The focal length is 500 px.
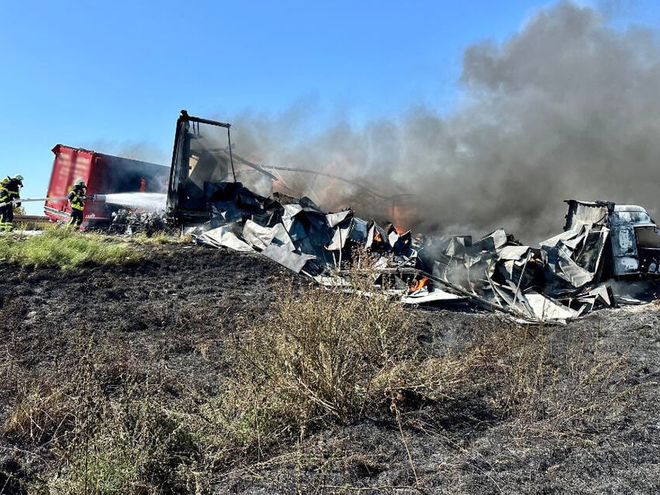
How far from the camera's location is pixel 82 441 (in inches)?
118

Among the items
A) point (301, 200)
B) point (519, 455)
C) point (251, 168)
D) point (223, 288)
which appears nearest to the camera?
point (519, 455)

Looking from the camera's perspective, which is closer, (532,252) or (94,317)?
(94,317)

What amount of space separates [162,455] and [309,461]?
3.05 ft

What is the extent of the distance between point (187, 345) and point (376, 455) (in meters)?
3.17

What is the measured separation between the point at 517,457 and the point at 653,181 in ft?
46.8

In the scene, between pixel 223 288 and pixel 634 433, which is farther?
pixel 223 288

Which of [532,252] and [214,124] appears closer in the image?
[532,252]

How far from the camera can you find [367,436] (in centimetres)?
332

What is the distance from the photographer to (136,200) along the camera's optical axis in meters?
13.7

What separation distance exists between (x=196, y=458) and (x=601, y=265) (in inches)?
322

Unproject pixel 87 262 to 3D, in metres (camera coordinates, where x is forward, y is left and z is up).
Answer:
(8.37, 4.14, -0.26)

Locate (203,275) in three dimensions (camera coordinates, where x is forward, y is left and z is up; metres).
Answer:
(8.68, 2.23, -0.49)

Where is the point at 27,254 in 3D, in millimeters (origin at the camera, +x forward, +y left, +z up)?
(7939, 4912, -120)

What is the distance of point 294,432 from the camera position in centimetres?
350

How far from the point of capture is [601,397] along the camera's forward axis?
13.0 ft

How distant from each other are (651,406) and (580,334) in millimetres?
2995

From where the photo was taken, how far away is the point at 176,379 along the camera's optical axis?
183 inches

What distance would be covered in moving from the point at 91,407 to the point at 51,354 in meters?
1.77

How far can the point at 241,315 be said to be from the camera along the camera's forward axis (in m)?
6.61

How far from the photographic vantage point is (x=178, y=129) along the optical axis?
11121mm

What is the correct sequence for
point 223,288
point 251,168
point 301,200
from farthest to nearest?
point 251,168 > point 301,200 > point 223,288

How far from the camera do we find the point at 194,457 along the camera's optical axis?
3239 millimetres
